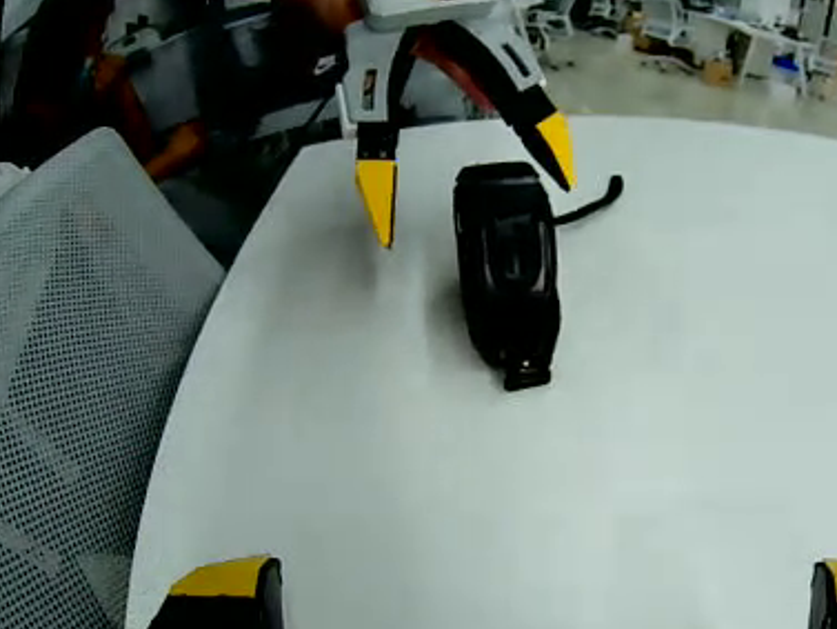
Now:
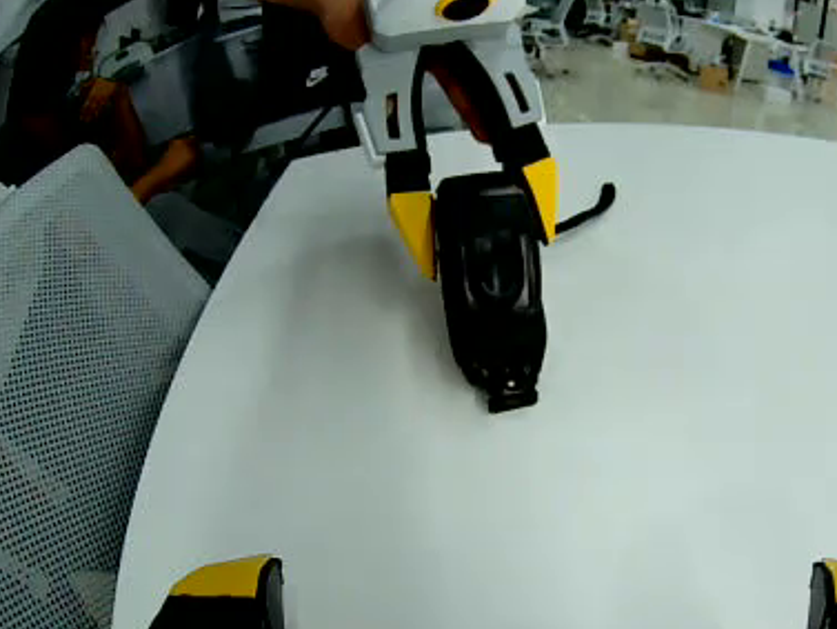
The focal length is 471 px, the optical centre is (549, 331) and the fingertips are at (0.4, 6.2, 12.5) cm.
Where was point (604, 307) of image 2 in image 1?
[613, 296]
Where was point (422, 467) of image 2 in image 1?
[436, 446]
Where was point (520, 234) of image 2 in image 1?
[539, 221]
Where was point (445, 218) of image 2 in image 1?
[467, 203]
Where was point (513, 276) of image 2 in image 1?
[532, 261]
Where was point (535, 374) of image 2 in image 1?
[548, 355]
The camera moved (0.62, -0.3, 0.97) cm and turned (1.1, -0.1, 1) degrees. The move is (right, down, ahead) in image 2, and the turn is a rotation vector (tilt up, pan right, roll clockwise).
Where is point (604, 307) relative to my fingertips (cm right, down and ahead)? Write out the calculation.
Match in image 1: (613, 296)
Lens distortion: small
Corrected for the turn = (613, 296) rotated by (-1.1, 0.1, -1) degrees = (613, 304)
Shift in x = 613 − 604 = 9 px, too small to triangulate
Estimated depth ≈ 27.9 cm
Right of the camera = (x − centre x) × depth / focal length = (604 − 549) × 27.9 / 471 = 3.3 cm
Down from the camera = (y − centre y) × depth / focal length = (307 − 331) × 27.9 / 471 = -1.4 cm
Offset = (right, down, depth) − fingertips = (3.3, -1.4, 27.9) − (0.4, 6.2, 12.5) = (2.9, -7.6, 15.4) cm
Between the fingers? no
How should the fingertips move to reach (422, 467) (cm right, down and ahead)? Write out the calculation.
Match in image 1: (436, 446)
Lens distortion: too large to triangulate
Estimated depth ≈ 19.4 cm
Right of the camera ≈ -5.5 cm
Down from the camera ≈ 5.9 cm
Offset = (right, down, depth) − fingertips = (-5.5, 5.9, 19.4) − (0.4, 6.2, 12.5) = (-5.9, -0.3, 6.9) cm
Between the fingers? no
